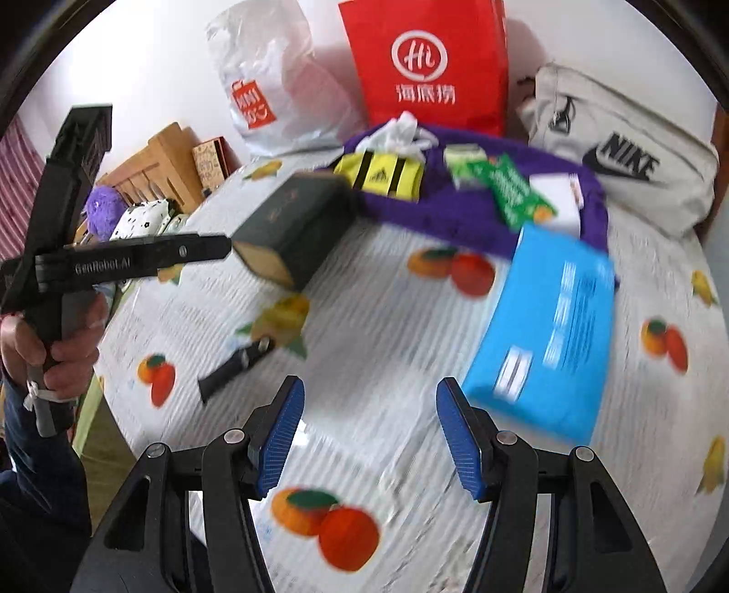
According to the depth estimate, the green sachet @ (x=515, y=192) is 25.0 cm from the camera.
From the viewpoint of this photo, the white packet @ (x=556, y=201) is 22.2 cm away.
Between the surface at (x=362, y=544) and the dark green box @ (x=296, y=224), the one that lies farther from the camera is the dark green box @ (x=296, y=224).
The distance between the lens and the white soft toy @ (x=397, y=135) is 33.6 cm.
